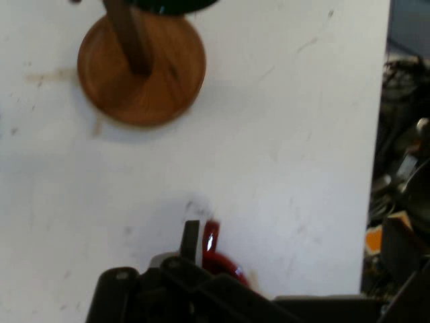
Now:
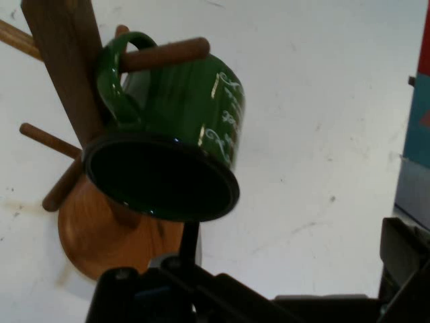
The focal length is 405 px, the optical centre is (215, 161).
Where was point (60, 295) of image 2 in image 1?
[99, 142]
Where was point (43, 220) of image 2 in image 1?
[65, 84]
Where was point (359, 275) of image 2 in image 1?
[363, 77]
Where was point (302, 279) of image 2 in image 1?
[311, 90]
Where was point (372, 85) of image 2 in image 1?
out of view
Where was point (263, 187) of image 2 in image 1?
[262, 16]
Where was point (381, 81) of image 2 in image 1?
out of view
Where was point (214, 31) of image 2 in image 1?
out of view
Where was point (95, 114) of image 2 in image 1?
out of view
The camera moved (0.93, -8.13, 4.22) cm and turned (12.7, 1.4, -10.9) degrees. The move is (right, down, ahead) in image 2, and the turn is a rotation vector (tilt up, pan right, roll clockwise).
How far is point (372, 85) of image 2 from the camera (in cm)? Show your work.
Same point in image 1: out of view, so can't triangulate
Depth ≈ 55.7 cm
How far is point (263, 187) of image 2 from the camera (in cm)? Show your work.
Same point in image 1: (262, 16)
Lens distortion: small
With the camera's turn undone = (262, 16) rotated by (-12.7, -1.4, 10.9) degrees = (267, 121)
Shift in y = 121 - 187 = -66 px
Pixels from centre = 121 - 161 = -40 px
Depth = (focal length × move down - pixels from centre × move ahead) / shift = (405 × (-8.13) - (-40) × 4.22) / (-66) = (-3292.65 - (-168.8)) / (-66) = -3123.85 / (-66) = 47.3 cm
